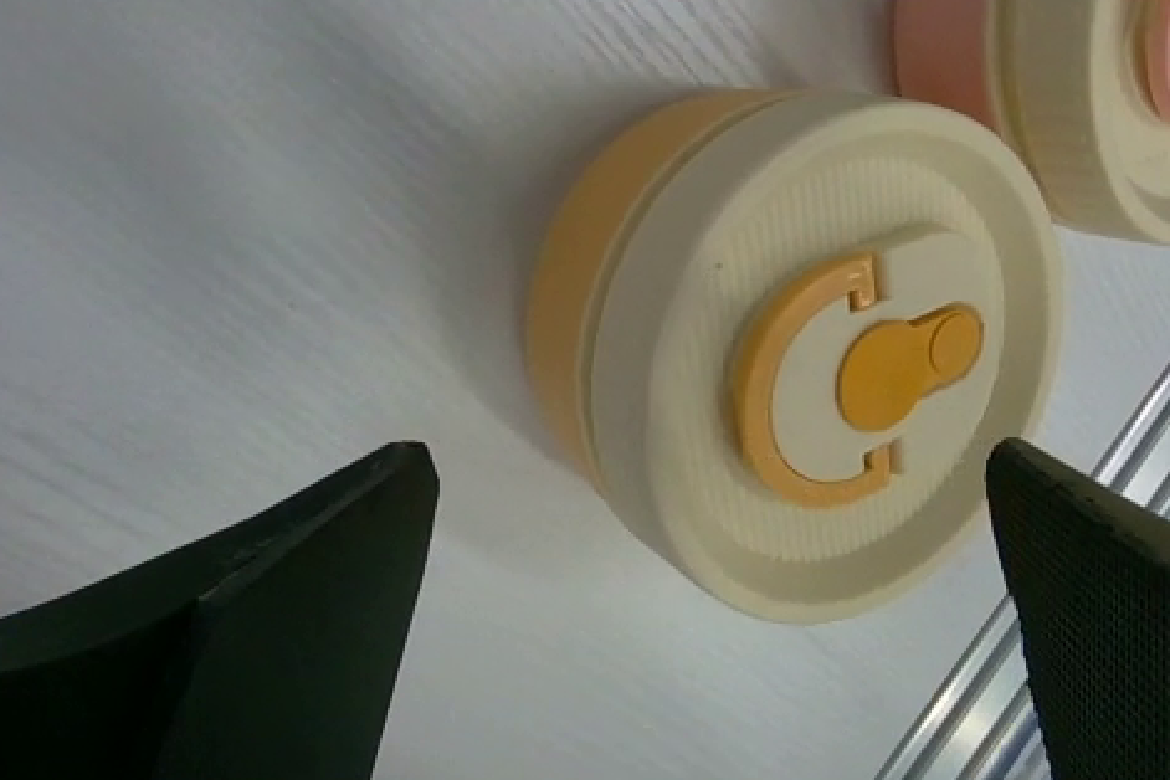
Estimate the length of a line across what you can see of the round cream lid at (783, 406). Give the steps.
True size ≈ 10.8 cm
Endpoints: (685, 570), (957, 116)
Size in the image = √((957 − 685)² + (570 − 116)²) = 529 px
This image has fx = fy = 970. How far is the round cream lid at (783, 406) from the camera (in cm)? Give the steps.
Depth = focal length × true size / size in the image = 970 × 10.8 / 529 = 19.8 cm
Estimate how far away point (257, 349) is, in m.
0.202
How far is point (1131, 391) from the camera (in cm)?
37.3
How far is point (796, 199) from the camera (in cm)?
18.9
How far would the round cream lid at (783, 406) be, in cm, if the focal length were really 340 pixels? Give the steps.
Depth = focal length × true size / size in the image = 340 × 10.8 / 529 = 6.9 cm
